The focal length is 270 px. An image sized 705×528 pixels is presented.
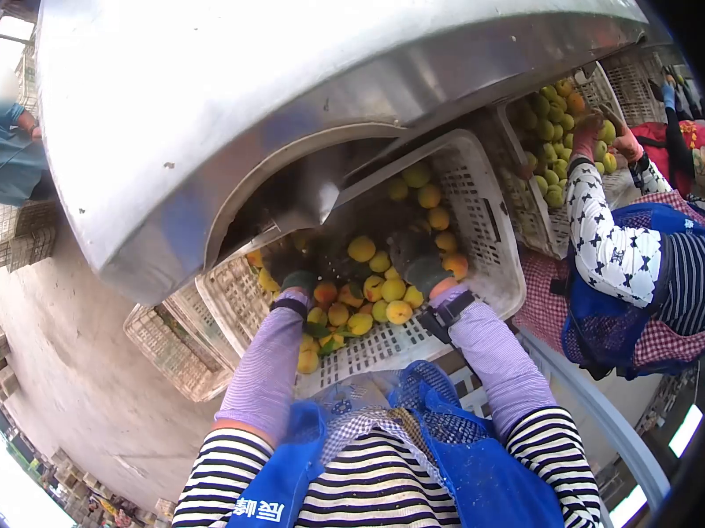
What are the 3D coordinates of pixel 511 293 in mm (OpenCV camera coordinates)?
(327, 60, 482)

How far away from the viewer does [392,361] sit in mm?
491

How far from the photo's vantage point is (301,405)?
0.33m

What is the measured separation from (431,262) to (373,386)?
21.4 centimetres

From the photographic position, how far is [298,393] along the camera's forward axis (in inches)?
20.50

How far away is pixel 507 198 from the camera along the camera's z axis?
21.25 inches

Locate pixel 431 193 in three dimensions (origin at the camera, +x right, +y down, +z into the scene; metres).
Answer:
(0.192, -0.167, 0.615)

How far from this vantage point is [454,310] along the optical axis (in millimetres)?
384

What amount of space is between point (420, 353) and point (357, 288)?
9.56 inches

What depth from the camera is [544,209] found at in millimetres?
417

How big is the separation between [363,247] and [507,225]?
331 millimetres

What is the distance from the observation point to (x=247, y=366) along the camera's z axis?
0.31 m

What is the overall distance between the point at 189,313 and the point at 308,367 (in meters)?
0.64

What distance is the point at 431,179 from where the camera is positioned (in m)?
0.60

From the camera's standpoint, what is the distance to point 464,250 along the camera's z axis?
24.92 inches

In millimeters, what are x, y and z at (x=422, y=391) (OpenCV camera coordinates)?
(110, 192, 369)
